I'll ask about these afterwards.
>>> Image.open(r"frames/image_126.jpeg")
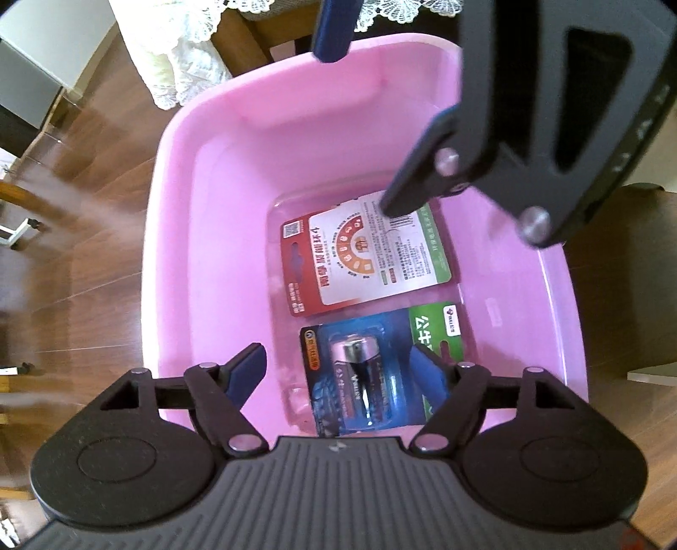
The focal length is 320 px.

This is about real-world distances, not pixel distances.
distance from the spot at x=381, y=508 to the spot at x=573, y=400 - 6.0 cm.
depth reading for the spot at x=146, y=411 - 6.4 cm.
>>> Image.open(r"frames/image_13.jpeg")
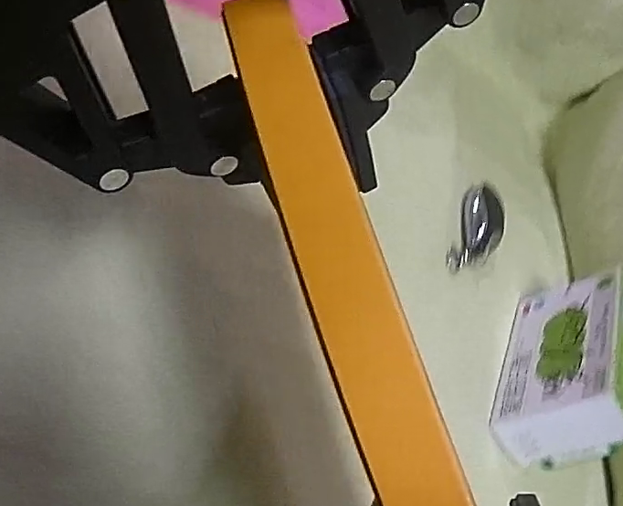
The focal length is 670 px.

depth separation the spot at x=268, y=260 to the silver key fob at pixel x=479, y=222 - 14.8 cm.
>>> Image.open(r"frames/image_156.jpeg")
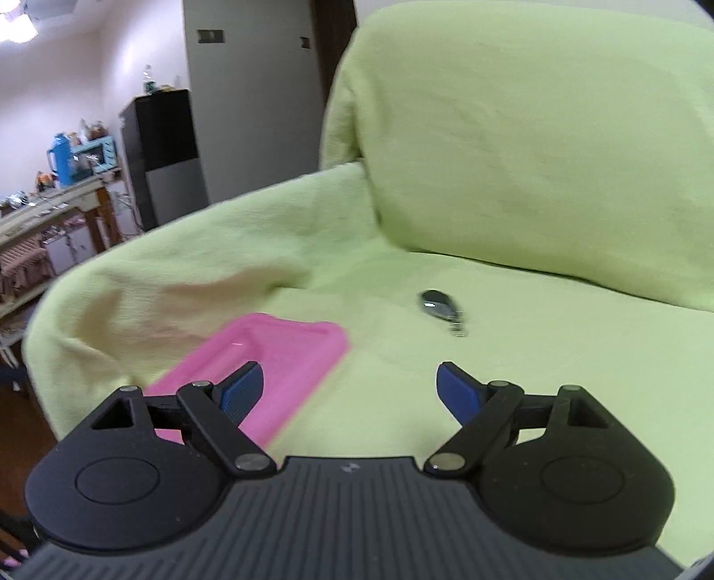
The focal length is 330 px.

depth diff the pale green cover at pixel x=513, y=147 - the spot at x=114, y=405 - 32.1 cm.
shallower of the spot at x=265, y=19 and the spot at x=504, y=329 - The spot at x=504, y=329.
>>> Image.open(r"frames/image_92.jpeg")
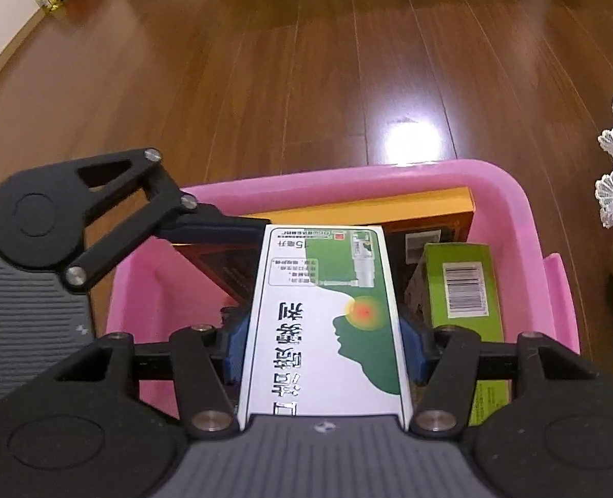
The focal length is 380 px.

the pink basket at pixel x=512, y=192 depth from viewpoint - 17.2 cm.
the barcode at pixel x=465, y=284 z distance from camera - 19.0 cm.
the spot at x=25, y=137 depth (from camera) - 97.6 cm.
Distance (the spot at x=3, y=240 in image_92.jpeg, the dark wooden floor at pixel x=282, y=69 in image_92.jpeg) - 76.0 cm.
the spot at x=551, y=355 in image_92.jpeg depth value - 7.3 cm.
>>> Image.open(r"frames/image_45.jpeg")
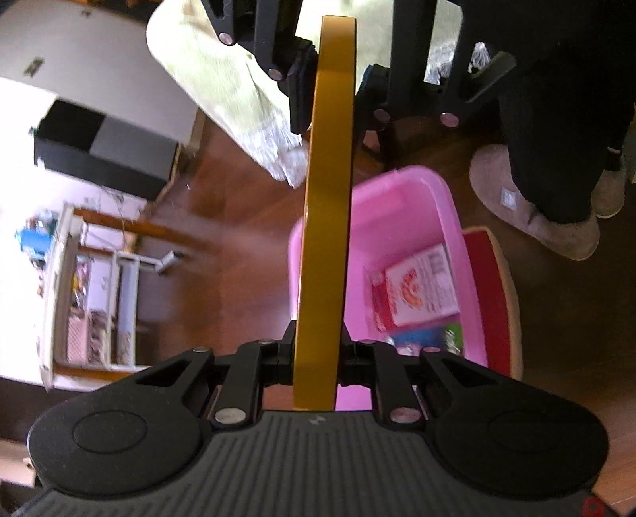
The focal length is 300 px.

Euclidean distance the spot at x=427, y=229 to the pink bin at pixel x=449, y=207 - 9.6 cm.
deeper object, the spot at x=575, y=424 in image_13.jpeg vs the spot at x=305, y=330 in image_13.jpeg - The spot at x=575, y=424 in image_13.jpeg.
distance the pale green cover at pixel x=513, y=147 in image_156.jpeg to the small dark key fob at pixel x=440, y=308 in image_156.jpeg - 24.8 cm.
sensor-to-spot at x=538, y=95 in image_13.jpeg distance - 68.9 cm.
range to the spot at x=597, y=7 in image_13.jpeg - 57.1 cm.
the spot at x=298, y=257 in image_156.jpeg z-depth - 50.3 cm.
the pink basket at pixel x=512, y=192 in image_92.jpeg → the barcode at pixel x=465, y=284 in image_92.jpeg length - 5.5 cm.
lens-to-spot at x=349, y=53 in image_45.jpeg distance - 9.0 cm.
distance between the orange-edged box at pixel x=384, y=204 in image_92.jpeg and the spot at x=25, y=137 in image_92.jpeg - 129.9 cm.
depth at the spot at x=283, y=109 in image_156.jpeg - 182.7 cm.
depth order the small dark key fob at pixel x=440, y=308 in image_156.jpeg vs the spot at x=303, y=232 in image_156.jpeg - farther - The spot at x=303, y=232 in image_156.jpeg.
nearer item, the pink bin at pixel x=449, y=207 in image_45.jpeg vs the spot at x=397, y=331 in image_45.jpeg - The pink bin at pixel x=449, y=207 in image_45.jpeg.
